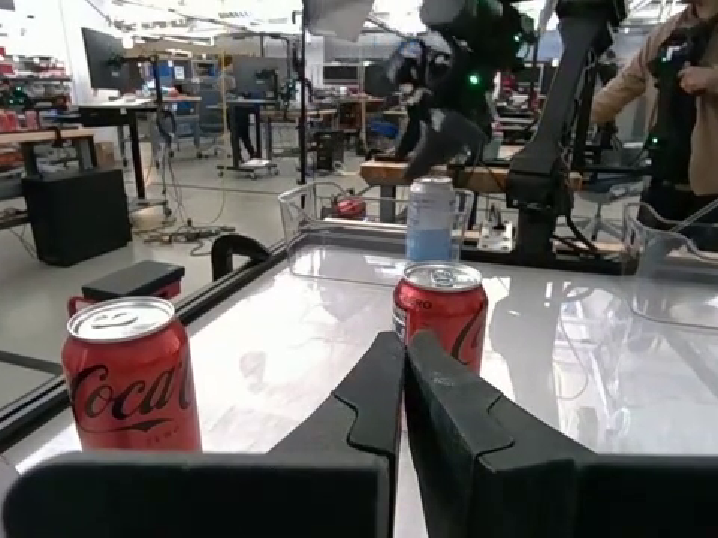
please estimate depth for the spot at pixel (198, 239)
Report lengths in feet. Leave out the unit. 11.8
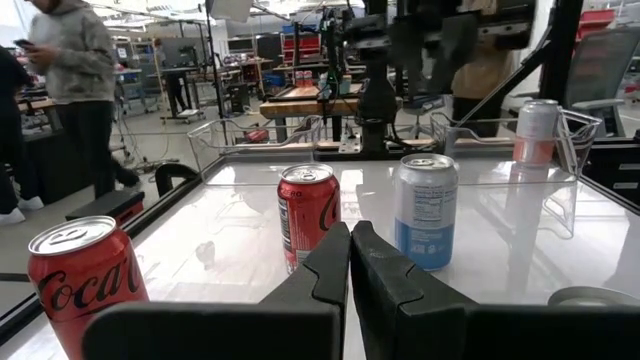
please estimate depth for the spot at pixel (21, 182)
Report lengths in feet. Leave out the unit. 8.9
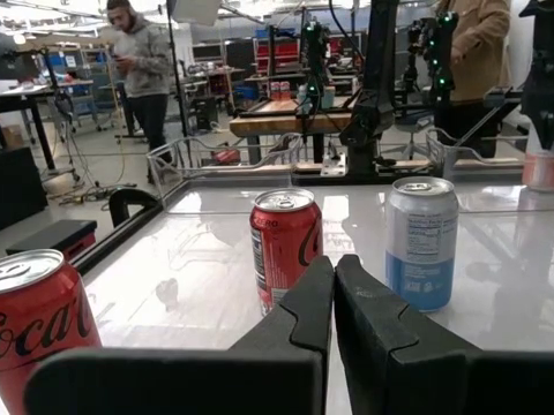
please estimate depth for the spot at pixel (324, 137)
Report lengths in feet. Leave out the unit. 5.4
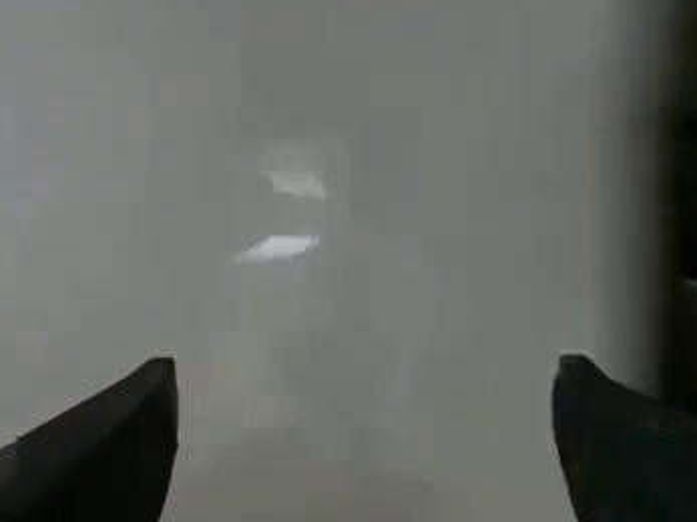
please estimate depth for the spot at pixel (412, 450)
Report lengths in feet. Leave out the unit. 0.7
